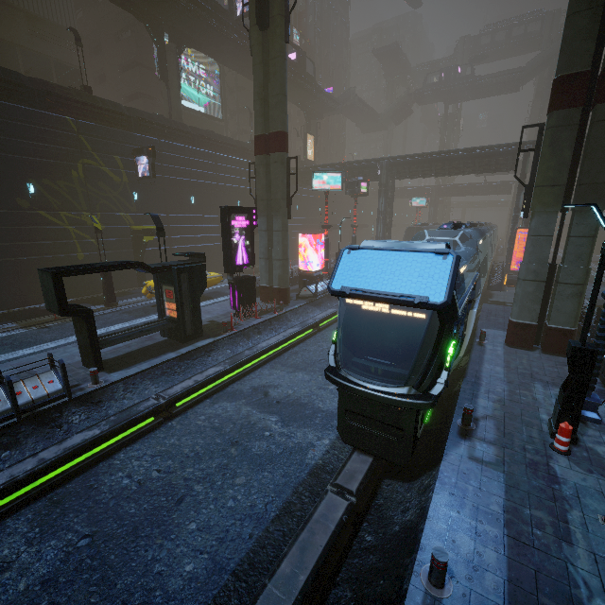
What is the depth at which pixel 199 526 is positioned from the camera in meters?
6.55

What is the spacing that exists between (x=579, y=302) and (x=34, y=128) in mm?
29955

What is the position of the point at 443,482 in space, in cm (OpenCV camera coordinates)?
(296, 377, 634)

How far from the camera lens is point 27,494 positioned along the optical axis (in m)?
7.05

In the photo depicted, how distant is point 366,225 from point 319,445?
172ft

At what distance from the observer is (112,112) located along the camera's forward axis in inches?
885

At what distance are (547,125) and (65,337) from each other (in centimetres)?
2196

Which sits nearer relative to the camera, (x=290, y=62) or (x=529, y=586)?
(x=529, y=586)

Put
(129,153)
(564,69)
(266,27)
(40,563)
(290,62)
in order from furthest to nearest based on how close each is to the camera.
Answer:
(290,62), (129,153), (266,27), (564,69), (40,563)

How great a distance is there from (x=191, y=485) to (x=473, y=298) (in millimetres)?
10500

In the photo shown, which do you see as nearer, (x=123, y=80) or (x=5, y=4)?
(x=5, y=4)

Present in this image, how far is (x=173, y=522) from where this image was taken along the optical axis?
6633 mm

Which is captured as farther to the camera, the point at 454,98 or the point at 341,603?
the point at 454,98

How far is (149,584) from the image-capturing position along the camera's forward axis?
5.49 metres

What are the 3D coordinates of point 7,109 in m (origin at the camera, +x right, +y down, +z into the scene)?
(-17.06, -11.16, 17.47)

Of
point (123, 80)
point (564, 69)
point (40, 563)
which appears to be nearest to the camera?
point (40, 563)

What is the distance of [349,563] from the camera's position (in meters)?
5.76

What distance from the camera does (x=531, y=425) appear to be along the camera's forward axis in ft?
26.6

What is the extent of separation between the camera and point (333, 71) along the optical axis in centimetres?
6431

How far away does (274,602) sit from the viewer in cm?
463

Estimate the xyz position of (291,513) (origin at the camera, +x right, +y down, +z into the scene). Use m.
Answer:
(-0.25, 4.77, 6.83)

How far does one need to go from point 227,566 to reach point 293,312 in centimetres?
1401

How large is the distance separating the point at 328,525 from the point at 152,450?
562 centimetres
